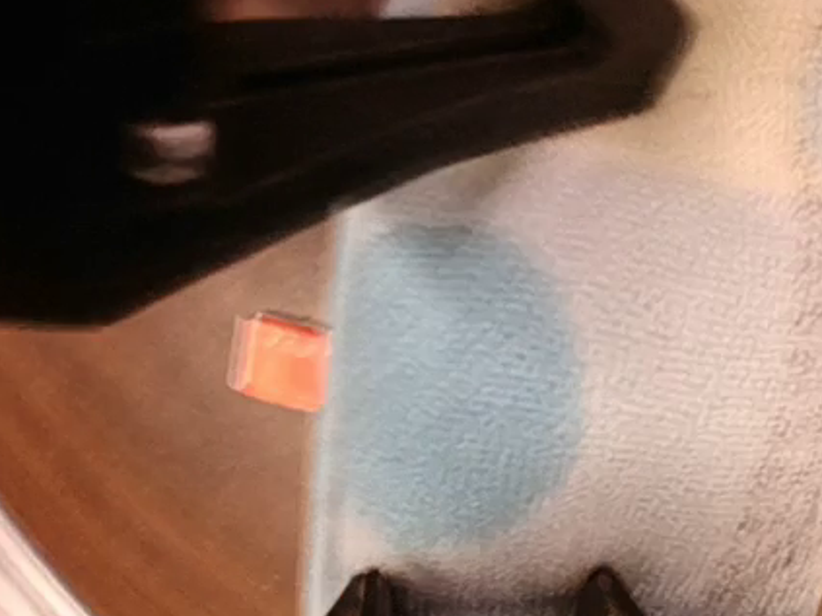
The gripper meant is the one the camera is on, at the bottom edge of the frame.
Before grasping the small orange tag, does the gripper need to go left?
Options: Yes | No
Yes
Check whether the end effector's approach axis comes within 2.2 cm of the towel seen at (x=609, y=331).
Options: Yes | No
No
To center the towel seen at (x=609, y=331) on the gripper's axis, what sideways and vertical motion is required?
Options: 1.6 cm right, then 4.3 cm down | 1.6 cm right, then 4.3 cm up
1.6 cm right, then 4.3 cm up
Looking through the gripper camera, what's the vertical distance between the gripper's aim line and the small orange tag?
1.4 cm up
